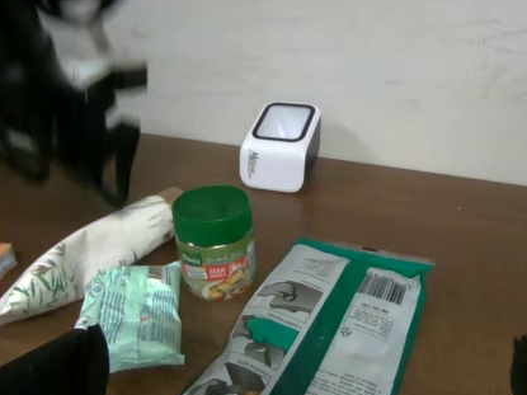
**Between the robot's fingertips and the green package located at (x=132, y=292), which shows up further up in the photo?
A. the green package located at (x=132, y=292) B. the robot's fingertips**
A

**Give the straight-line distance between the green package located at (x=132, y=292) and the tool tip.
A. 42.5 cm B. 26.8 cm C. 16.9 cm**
B

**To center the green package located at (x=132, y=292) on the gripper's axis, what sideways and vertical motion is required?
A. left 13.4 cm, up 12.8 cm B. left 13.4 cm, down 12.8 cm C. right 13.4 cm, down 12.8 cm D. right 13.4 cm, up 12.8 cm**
B

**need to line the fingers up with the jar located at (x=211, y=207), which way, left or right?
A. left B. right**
A

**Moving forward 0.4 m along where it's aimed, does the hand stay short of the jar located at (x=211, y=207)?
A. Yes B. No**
B

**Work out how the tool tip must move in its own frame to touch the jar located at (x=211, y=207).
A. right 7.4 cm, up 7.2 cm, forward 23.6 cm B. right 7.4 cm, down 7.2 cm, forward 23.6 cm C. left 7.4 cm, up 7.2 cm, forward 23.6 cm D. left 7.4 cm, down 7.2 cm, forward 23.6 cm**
D

